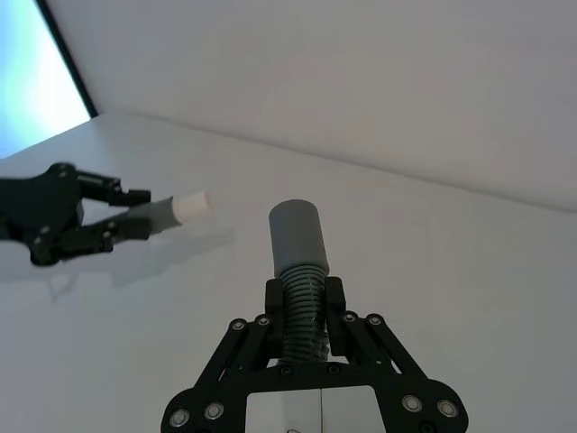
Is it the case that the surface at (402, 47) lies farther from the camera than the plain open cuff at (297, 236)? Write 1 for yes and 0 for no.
1
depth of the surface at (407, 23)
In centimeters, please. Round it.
~37 centimeters
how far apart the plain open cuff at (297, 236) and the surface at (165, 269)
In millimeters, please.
~249 millimeters
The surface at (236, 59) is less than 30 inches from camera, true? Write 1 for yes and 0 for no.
1
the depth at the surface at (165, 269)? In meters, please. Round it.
~0.38 meters
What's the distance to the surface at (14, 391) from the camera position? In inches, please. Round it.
~12 inches
